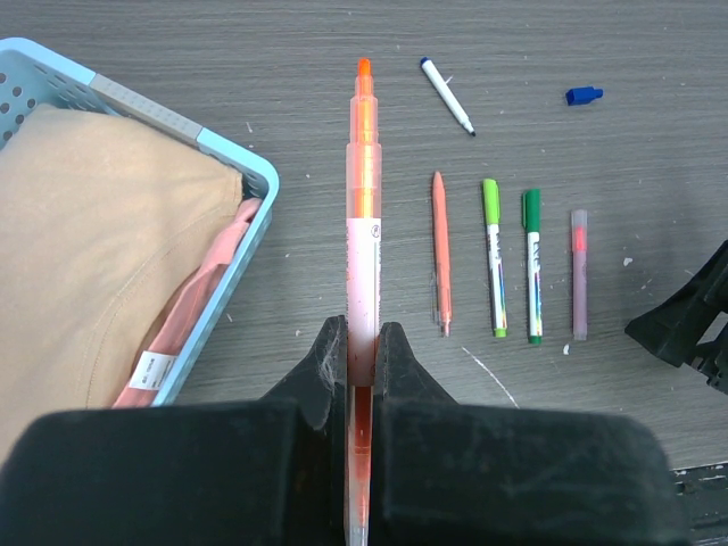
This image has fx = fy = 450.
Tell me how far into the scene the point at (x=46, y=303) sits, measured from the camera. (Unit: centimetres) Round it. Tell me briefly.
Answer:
28 cm from the camera.
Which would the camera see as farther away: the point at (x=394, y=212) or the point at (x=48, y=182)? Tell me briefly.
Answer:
That's the point at (x=394, y=212).
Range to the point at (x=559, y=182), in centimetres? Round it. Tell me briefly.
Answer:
Maybe 42 cm.
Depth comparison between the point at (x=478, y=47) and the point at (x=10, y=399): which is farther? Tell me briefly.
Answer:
The farther one is the point at (x=478, y=47).
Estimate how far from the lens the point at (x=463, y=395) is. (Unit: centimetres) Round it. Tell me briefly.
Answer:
Roughly 38 cm from the viewpoint.
